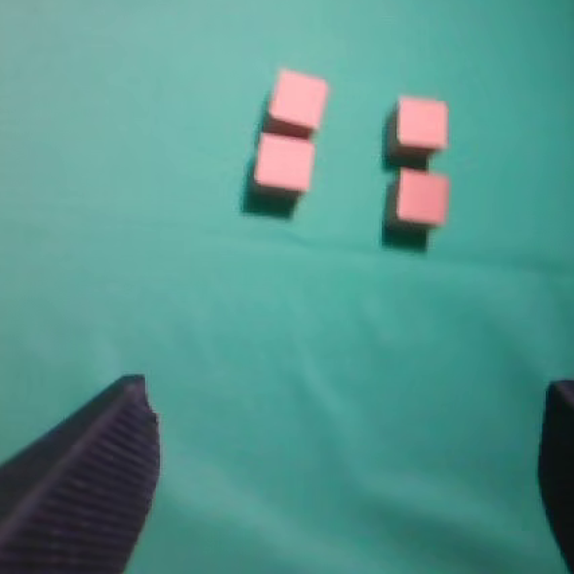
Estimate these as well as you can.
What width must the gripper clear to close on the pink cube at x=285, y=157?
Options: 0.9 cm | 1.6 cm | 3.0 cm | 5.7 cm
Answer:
3.0 cm
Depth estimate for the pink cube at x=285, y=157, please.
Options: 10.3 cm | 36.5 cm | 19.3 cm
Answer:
36.5 cm
